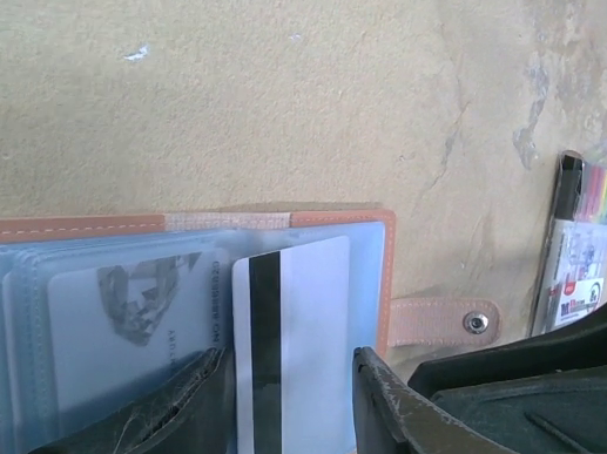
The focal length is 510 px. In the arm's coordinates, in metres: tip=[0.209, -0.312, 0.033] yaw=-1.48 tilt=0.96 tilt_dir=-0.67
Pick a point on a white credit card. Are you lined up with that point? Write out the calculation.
White credit card: pixel (290, 282)
Where the gripper would land if lowered vertically: (256, 346)
Gap right in the picture ≈ 0.014 m
Gap up in the picture ≈ 0.019 m
Picture right, in the arm's axes = (cos(yaw), sin(yaw)) = (cos(-1.48), sin(-1.48)) = (0.091, -0.996)
Picture up, in the arm's axes = (-sin(yaw), cos(yaw)) = (0.996, 0.091)
Move = gap right × picture right + gap up × picture up = 0.014 × (0.091, -0.996) + 0.019 × (0.996, 0.091) = (0.020, -0.012) m
Goal = tip + move = (0.209, -0.312) + (0.020, -0.012) = (0.229, -0.324) m
Length of the move = √(0.020² + (-0.012)²) = 0.023 m
Lined up (within 0.02 m)? 0.023 ≥ 0.02, so no
